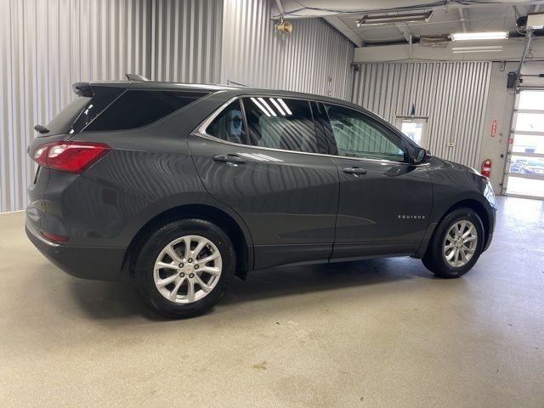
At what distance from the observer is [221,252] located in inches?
107

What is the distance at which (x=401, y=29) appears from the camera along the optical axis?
38.3ft

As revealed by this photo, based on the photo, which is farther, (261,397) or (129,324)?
(129,324)

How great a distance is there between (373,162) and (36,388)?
264 centimetres

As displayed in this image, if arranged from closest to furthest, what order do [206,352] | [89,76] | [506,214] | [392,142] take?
[206,352] < [392,142] < [89,76] < [506,214]

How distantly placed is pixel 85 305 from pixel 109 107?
4.54 ft

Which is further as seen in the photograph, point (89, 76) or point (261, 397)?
point (89, 76)

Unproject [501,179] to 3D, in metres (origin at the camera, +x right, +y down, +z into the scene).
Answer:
(6.99, -0.74, 12.64)

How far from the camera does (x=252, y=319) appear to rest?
285cm

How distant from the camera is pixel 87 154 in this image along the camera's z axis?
2338 millimetres

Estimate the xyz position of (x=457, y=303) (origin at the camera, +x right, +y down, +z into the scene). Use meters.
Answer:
(1.49, 0.80, 3.33)

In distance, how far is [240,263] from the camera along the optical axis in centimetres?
291

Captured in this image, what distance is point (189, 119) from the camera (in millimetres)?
2645

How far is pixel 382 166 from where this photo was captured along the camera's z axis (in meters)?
3.35

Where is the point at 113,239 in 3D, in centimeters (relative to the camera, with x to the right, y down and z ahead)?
(-92, 21, 242)

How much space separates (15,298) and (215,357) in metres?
1.64

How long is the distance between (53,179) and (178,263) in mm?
869

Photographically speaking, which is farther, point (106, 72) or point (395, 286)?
point (106, 72)

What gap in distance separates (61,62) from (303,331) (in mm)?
5289

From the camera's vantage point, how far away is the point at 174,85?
2.69 m

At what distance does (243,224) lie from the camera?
9.13ft

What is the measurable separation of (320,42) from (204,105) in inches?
353

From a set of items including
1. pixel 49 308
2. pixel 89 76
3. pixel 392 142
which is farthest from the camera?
pixel 89 76
